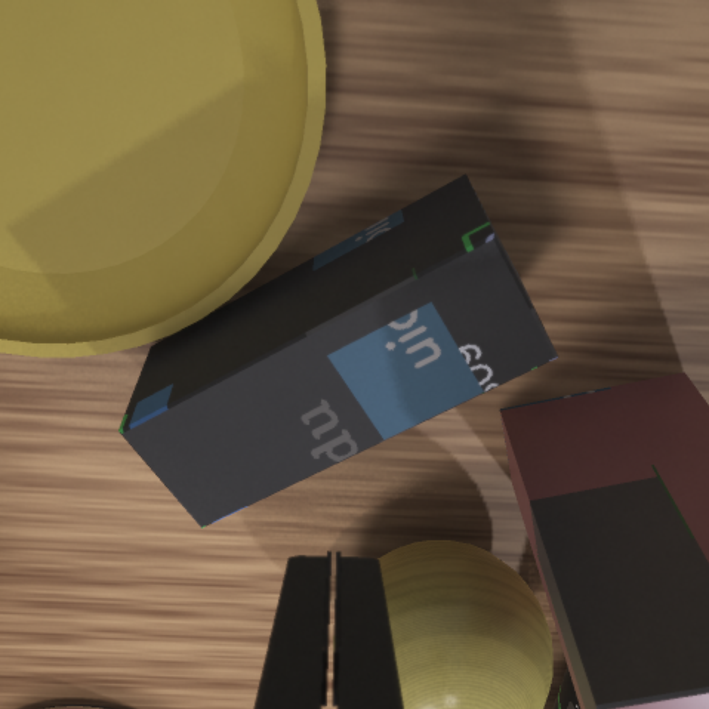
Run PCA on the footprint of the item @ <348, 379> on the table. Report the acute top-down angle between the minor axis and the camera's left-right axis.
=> 63°
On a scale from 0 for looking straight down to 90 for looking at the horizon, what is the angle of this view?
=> 29°
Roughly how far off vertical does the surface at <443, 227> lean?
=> 0°
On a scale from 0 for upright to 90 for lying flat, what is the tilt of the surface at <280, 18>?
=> 59°
